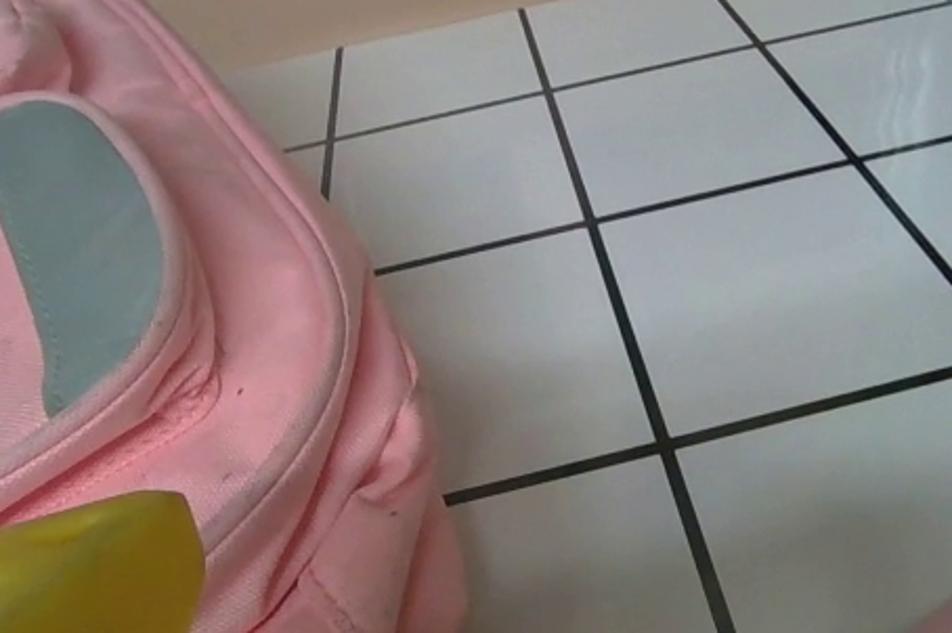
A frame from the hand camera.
Question: In this wrist-cam shot, is the bag located at x=147, y=313 on the left or the right side of the fingers?
Answer: left

Question: I need the approach-axis distance from the fingertips to the bag located at x=147, y=313. In cm, please. Leave out the unit.
Answer: 7.2

